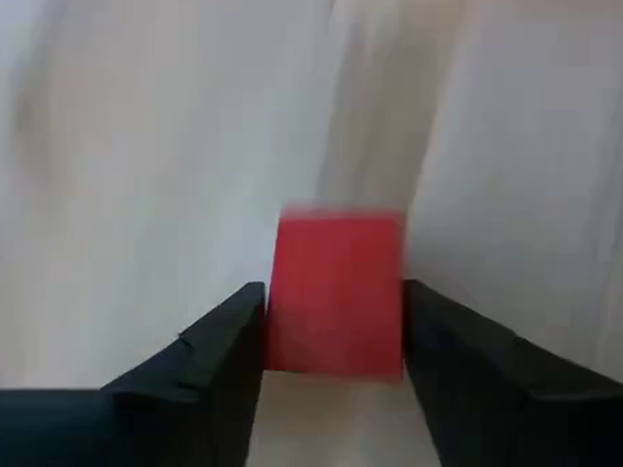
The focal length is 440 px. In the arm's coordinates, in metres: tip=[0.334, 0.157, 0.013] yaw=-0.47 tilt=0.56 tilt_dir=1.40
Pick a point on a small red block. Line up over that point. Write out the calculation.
Small red block: at (336, 270)
Spot straight below the gripper: (330, 303)
Error right in the picture ≈ 0.002 m
Error up in the picture ≈ 0.008 m
Picture right, in the arm's axes = (cos(yaw), sin(yaw)) = (cos(-0.47), sin(-0.47)) = (0.892, -0.453)
Picture up, in the arm's axes = (-sin(yaw), cos(yaw)) = (0.453, 0.892)
Move = error right × picture right + error up × picture up = 0.002 × (0.892, -0.453) + 0.008 × (0.453, 0.892) = (0.005, 0.006) m
Target = tip + move = (0.334, 0.157) + (0.005, 0.006) = (0.339, 0.163) m
Length of the move = √(0.005² + 0.006²) = 0.008 m
Lined up to begin with (within 0.02 m)? 0.008 < 0.02, so yes
